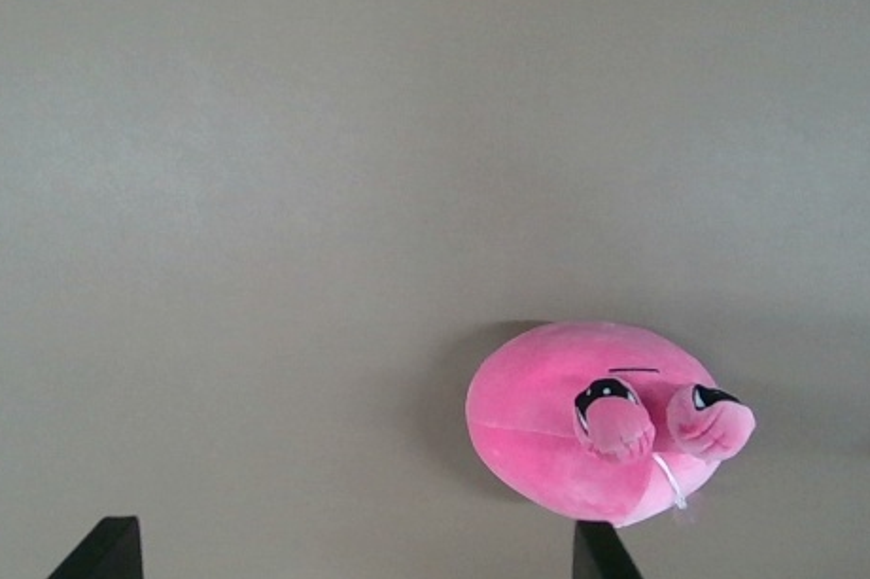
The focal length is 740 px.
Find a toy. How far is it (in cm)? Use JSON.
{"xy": [600, 421], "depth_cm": 44.3}
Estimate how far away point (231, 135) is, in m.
0.61
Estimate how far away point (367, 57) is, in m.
0.61
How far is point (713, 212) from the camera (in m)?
0.62
